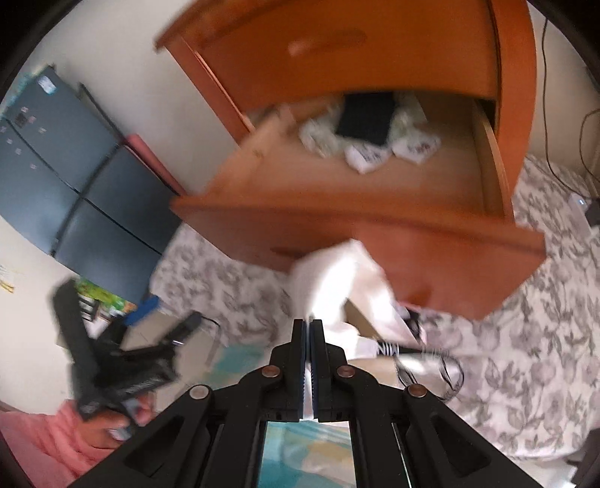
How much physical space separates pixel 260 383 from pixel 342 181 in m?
0.274

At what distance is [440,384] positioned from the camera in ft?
0.850

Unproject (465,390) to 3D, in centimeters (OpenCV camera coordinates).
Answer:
(24.4, 18.9, 24.4)

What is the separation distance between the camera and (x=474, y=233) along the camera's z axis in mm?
101

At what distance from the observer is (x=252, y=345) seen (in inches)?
16.65

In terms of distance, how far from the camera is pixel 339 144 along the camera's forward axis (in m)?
0.317

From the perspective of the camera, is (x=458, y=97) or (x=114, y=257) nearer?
(x=458, y=97)

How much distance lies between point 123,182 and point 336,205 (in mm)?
1577

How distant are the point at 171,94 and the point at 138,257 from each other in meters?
1.069

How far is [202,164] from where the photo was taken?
120.3 centimetres

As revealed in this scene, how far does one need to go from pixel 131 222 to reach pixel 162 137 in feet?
1.921

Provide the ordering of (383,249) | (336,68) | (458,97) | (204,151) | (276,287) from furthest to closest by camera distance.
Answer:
(204,151) → (276,287) → (458,97) → (336,68) → (383,249)

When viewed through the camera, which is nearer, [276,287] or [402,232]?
[402,232]

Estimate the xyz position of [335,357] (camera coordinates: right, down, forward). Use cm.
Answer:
(1.3, 3.9, 9.2)

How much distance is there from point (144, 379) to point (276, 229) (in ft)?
0.566

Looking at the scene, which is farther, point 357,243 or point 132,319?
point 132,319

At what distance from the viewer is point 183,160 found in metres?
1.223

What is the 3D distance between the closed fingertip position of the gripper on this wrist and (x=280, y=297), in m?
0.326

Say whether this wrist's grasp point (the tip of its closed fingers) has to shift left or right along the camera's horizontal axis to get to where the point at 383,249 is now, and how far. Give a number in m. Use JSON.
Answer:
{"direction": "right", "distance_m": 0.056}

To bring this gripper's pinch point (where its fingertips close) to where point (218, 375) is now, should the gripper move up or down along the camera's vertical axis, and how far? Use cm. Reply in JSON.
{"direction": "down", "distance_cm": 11.6}

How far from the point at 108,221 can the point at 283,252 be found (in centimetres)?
146.7

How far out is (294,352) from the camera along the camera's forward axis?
0.301 ft

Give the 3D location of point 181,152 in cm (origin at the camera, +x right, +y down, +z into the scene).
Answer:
(-75.5, -69.4, 115.1)

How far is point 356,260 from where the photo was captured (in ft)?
0.536

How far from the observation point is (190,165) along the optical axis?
125.7cm

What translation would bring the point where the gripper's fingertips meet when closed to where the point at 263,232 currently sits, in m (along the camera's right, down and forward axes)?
(-0.041, -0.068, 0.090)

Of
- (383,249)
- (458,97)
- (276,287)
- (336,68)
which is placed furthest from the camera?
(276,287)
